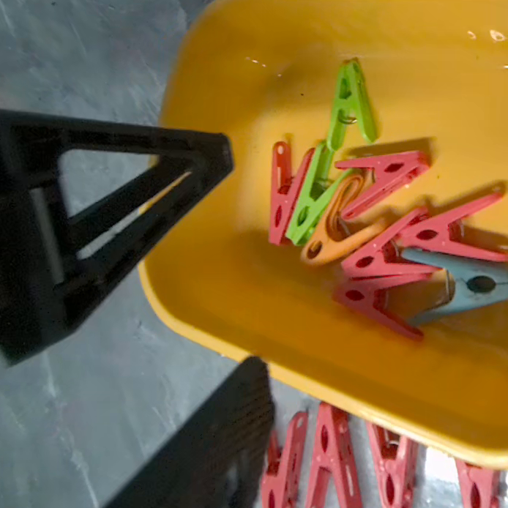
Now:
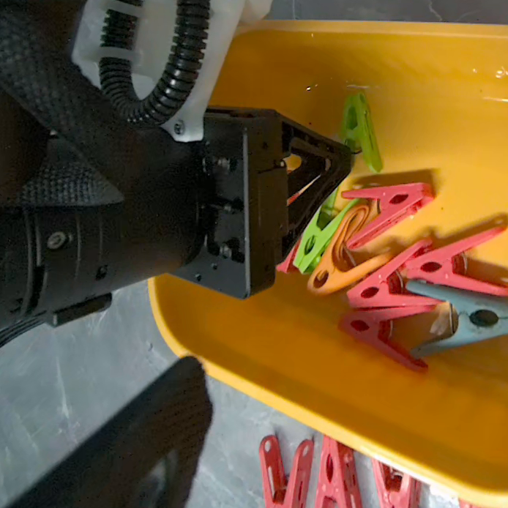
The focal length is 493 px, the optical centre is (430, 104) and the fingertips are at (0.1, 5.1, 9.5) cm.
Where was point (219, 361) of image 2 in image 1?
[213, 332]
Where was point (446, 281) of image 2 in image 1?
[442, 248]
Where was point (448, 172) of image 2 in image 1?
[444, 140]
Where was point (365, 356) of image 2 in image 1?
[360, 325]
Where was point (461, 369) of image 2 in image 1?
[458, 336]
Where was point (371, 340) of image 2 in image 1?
[366, 309]
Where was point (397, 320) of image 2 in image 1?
[392, 288]
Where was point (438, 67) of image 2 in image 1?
[434, 32]
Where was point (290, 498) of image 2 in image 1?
[284, 470]
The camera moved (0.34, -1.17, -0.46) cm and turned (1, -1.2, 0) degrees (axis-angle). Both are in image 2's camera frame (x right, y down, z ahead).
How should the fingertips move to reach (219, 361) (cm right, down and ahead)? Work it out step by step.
In image 1: (213, 332)
Lens distortion: small, but non-square pixels can throw off triangulation
Depth by eye ≈ 22.3 cm
Right of the camera ≈ -9.6 cm
Down from the camera ≈ 10.9 cm
Offset = (right, down, depth) - fingertips = (-9.6, 10.9, 22.3) - (0.1, 5.1, 9.5) = (-9.7, 5.8, 12.8) cm
If I closed now, would that point be between the fingertips? no
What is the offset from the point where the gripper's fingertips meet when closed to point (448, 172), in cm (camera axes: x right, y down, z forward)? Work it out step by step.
In image 1: (444, 140)
Lens distortion: small, but non-square pixels can throw off triangulation
Depth by eye ≈ 26.5 cm
Right of the camera ≈ 0.9 cm
Down from the camera ≈ 3.4 cm
Offset = (right, down, depth) - fingertips = (0.9, 3.4, 26.5) - (0.1, 5.1, 9.5) = (0.8, -1.7, 17.0) cm
If I closed now, would that point be between the fingertips? no
